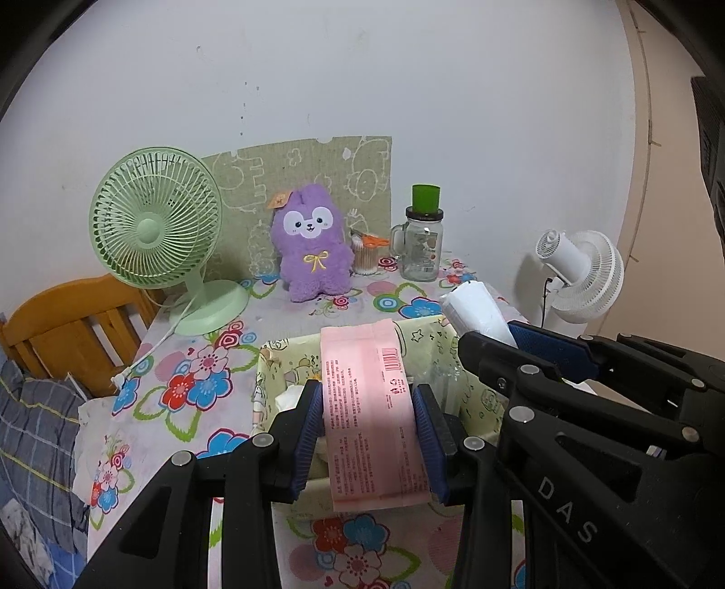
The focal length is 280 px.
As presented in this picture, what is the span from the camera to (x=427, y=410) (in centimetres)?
9.8

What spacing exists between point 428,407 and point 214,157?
57.3 centimetres

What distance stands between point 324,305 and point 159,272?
286mm

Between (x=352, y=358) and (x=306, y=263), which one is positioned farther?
(x=306, y=263)

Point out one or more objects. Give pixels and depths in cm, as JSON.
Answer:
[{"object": "flat pink packet", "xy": [369, 408], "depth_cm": 11.2}, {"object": "pale yellow fabric basket", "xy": [268, 363], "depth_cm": 25.1}, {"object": "roll", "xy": [476, 308], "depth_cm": 13.0}]

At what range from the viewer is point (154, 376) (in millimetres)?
344

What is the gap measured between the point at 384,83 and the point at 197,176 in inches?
16.21

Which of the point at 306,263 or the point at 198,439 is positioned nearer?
the point at 198,439

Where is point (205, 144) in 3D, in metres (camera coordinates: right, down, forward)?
(-0.313, -0.337, 0.401)

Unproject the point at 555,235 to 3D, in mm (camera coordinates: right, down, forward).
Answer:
(495, -212, 581)

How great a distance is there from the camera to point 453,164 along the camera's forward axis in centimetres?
55.7

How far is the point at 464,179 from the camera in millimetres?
584

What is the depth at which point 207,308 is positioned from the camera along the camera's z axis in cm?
45.3

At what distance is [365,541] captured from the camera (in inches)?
7.42

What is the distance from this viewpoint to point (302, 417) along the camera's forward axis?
9.1 cm

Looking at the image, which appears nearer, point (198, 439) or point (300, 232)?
point (198, 439)

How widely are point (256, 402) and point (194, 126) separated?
1.738ft

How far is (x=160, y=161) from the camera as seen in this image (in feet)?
0.80
